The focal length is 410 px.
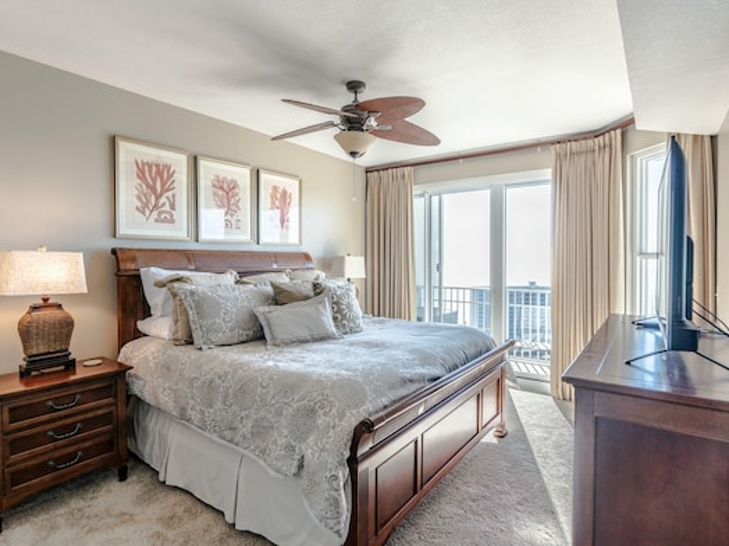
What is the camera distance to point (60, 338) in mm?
2490

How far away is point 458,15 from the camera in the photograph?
82.0 inches

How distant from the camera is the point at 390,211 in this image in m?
5.24

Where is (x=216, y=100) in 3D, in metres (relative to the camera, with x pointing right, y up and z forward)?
(-1.19, 1.38, 3.28)

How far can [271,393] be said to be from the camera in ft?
6.43

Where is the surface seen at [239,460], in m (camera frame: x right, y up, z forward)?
(-0.64, -0.96, 2.11)

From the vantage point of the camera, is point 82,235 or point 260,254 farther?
point 260,254

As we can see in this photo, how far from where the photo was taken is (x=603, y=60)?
8.29 ft

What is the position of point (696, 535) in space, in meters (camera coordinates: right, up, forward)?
(0.88, -0.69, 1.09)

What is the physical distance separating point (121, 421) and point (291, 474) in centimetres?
145

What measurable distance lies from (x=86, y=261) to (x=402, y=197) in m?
3.42

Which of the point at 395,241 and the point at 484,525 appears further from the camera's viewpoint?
the point at 395,241

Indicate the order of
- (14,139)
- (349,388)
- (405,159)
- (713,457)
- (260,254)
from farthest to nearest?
(405,159)
(260,254)
(14,139)
(349,388)
(713,457)

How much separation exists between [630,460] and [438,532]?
1.26 metres

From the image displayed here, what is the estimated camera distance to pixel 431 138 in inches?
117

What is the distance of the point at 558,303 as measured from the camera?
13.5 ft

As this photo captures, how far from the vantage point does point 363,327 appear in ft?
10.8

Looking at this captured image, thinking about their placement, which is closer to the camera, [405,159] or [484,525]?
[484,525]

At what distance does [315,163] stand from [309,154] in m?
0.12

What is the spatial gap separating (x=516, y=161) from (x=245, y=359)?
11.8 feet

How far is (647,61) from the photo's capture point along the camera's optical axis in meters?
1.80

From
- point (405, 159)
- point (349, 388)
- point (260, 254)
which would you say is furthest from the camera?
point (405, 159)

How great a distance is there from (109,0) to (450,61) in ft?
6.16
